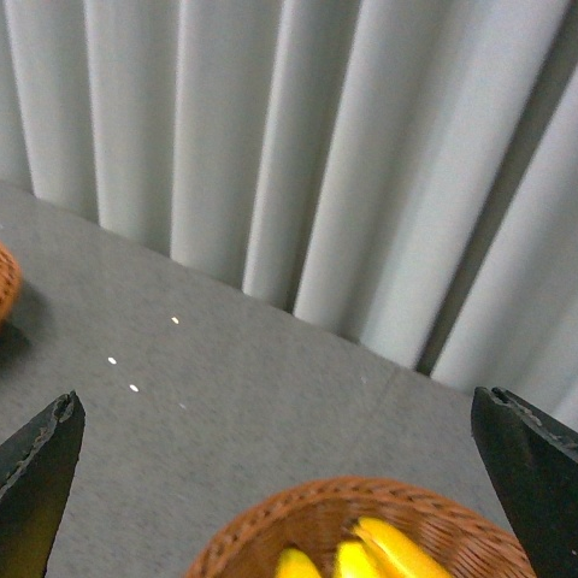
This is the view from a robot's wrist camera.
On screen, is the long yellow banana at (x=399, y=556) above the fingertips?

no

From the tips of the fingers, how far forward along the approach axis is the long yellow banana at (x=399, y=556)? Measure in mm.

~105 mm

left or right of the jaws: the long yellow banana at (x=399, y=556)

right

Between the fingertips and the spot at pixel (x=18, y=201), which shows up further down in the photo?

the fingertips

